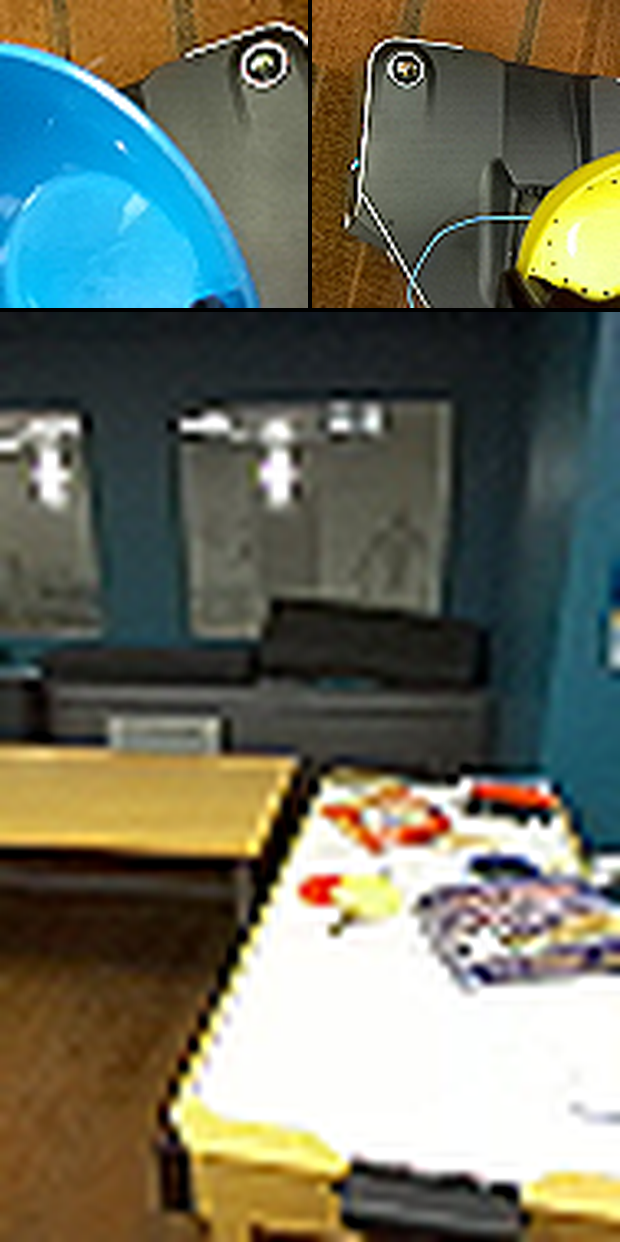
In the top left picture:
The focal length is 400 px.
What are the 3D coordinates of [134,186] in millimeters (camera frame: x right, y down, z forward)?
(-8, 13, 154)

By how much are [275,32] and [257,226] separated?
0.26 meters

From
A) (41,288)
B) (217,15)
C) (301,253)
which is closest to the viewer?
(41,288)

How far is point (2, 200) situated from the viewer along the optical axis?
0.17 m

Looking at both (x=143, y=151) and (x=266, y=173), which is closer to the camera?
(x=143, y=151)

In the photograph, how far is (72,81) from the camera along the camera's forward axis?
0.402ft

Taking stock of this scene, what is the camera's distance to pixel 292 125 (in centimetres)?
50.9

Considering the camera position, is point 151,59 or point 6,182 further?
point 151,59

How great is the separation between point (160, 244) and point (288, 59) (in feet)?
1.42

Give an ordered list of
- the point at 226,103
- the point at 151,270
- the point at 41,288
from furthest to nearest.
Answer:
1. the point at 226,103
2. the point at 41,288
3. the point at 151,270

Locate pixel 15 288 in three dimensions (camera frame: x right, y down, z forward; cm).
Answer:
(-6.1, 5.9, 17.9)

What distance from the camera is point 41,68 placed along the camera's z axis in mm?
122

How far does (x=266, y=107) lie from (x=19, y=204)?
0.41 m

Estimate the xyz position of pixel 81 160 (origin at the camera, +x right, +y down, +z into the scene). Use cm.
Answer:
(-2.9, 0.3, 16.0)

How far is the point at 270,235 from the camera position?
1.652ft

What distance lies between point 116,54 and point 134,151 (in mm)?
805

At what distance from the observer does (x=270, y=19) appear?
0.75 meters

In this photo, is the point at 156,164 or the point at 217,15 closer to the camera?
the point at 156,164

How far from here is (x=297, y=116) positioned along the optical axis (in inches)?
19.99

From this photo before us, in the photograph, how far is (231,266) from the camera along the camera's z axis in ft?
0.37

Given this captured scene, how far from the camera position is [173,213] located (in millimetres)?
142

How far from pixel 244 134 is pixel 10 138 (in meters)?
0.42

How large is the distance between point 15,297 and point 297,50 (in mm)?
461
